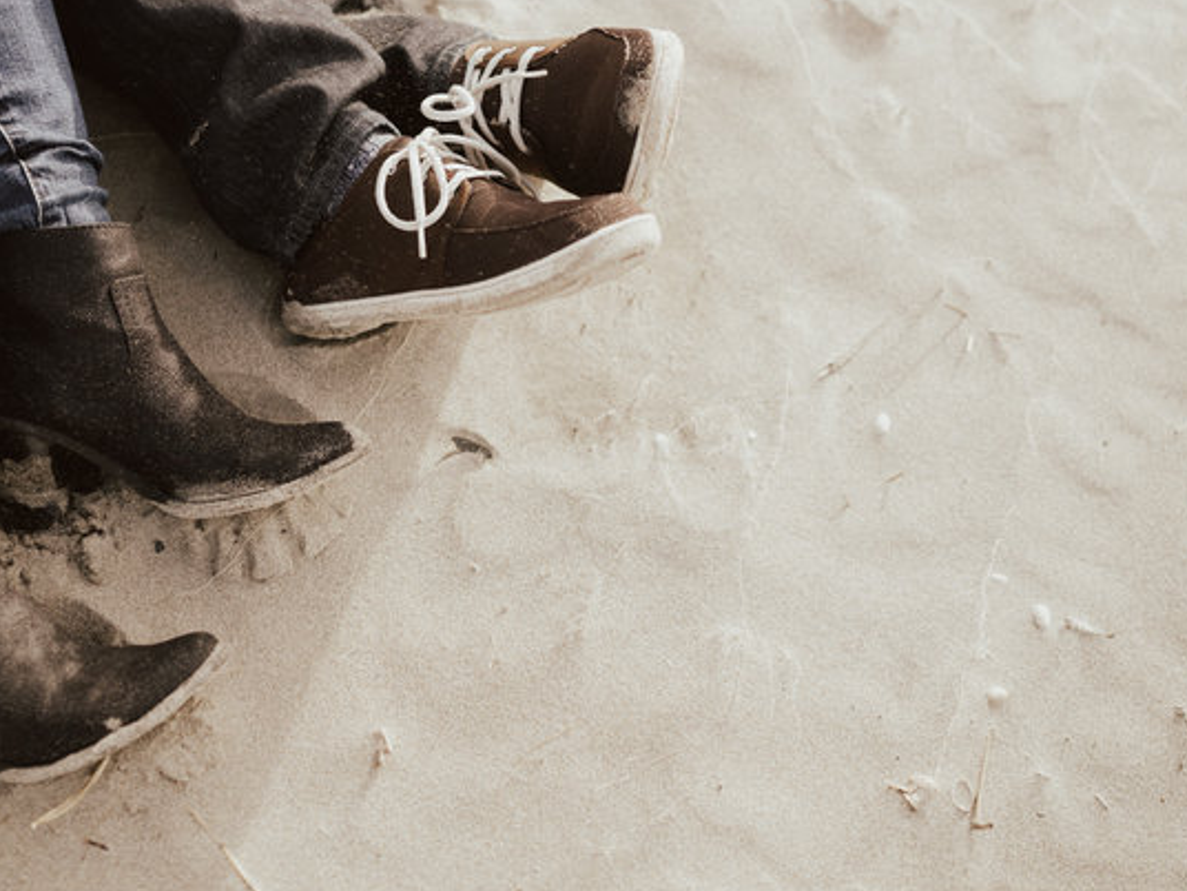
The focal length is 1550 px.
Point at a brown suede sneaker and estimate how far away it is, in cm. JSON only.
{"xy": [452, 244], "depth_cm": 95.9}
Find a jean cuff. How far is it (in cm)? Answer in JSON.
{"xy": [335, 171], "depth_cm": 96.8}
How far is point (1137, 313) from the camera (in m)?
1.12
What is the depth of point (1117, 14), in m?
1.27
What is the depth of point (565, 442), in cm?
103.3
